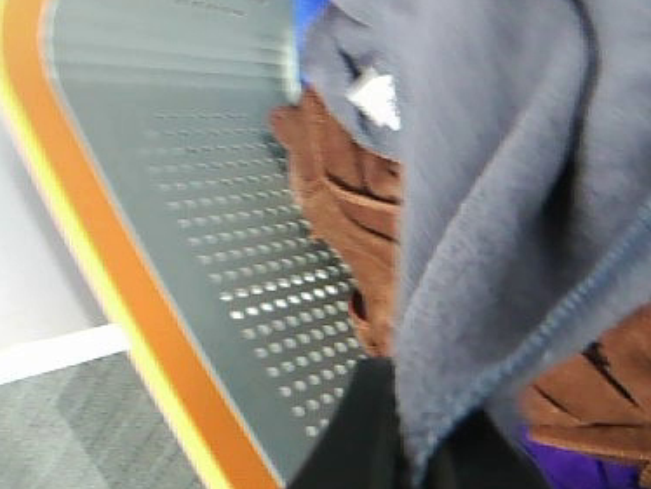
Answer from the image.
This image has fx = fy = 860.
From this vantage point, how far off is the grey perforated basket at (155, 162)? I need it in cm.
Looks like 43.3 cm.
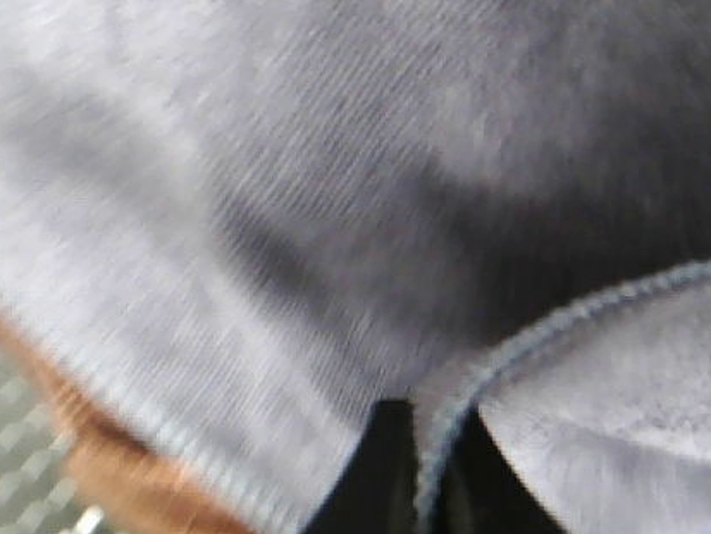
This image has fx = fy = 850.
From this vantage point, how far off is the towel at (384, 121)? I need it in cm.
Looks like 12.9 cm.
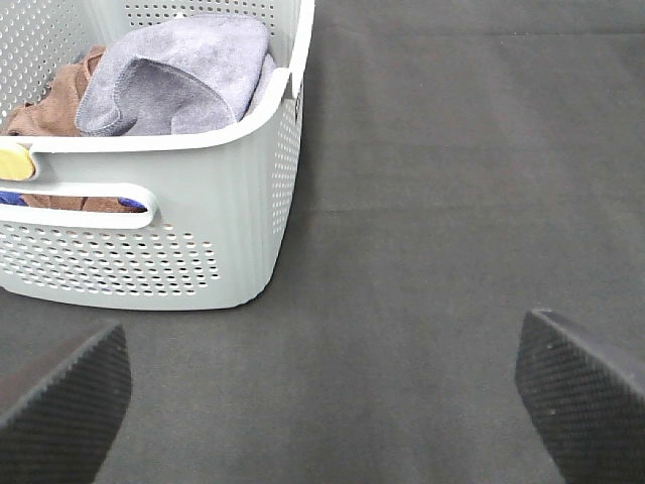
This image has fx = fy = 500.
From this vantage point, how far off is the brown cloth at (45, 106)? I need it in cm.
Looks like 45.4 cm.
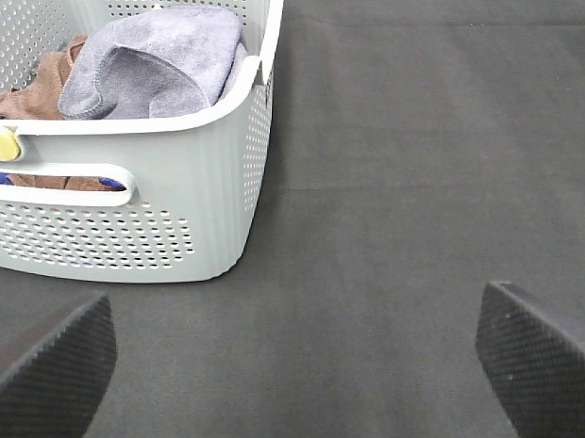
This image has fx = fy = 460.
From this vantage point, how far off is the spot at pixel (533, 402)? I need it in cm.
Looks like 10.0 cm.
